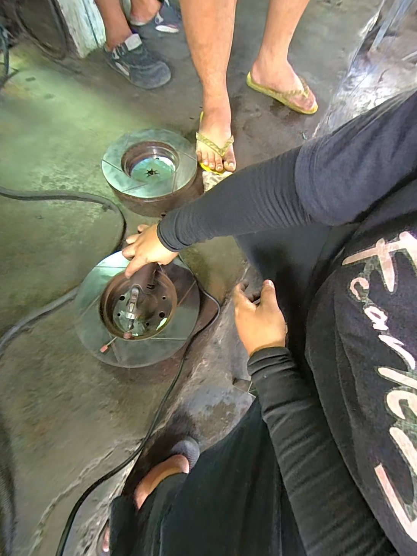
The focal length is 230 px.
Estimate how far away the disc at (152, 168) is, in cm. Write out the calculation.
Edges: (102, 172), (201, 172)
Real span: about 28.4 cm
Apparent span = 201 - 102 = 99 px
Depth = focal length * real span / apparent span = 230 * 28.4 / 99 = 66.0 cm
